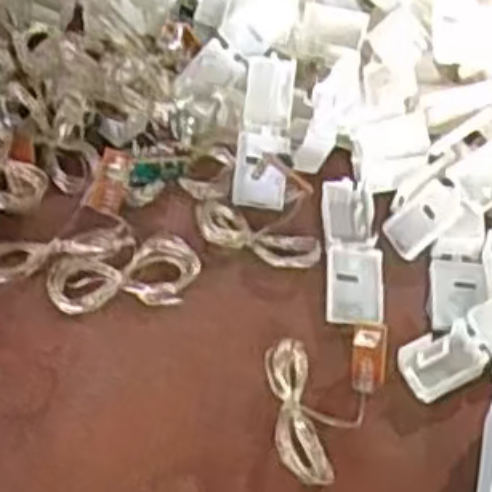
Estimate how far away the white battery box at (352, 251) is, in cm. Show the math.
Endpoints: (349, 179), (356, 325)
Real size ≈ 5.2 cm
Size in the image = √((356 − 349)² + (325 − 179)²) = 146 px
Focal length ≈ 960 px
Depth = focal length × real size / size in the image = 960 × 5.2 / 146 = 34.2 cm
